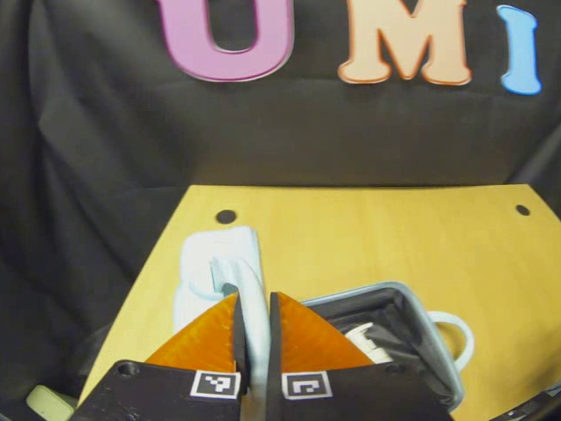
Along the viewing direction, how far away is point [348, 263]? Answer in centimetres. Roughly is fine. Approximately 54 centimetres.
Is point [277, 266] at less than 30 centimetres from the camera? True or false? False.
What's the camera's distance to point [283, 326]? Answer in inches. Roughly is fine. I'd estimate 4 inches.
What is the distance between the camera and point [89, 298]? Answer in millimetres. I'd say 748 millimetres.
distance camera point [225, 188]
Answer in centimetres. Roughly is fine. Roughly 76 centimetres.
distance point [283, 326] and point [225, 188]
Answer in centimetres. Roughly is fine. About 67 centimetres.
